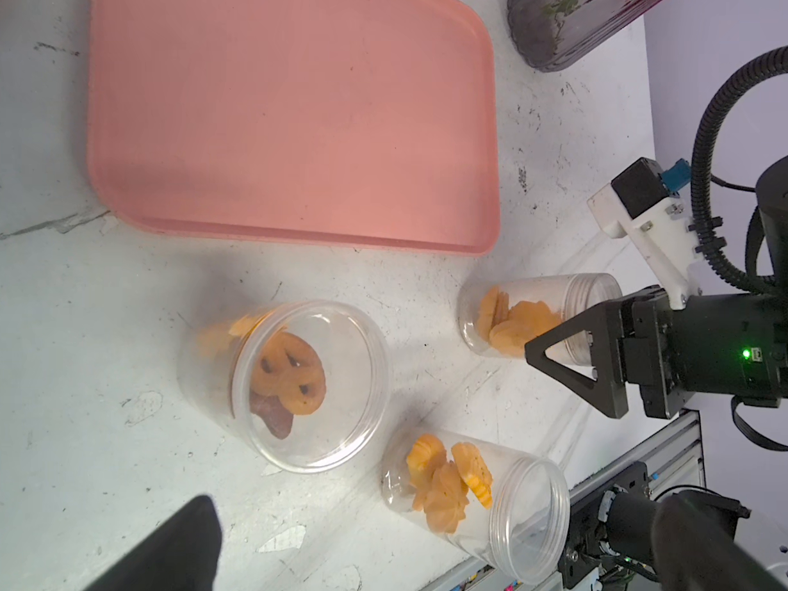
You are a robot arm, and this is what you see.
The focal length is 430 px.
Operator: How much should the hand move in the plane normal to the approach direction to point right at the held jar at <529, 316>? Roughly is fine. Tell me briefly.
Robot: Move 70 mm to the right and 96 mm down.
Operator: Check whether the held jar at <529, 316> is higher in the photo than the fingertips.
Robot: Yes.
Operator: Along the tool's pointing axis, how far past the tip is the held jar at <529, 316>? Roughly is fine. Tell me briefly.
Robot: Roughly 234 mm ahead of the tips.
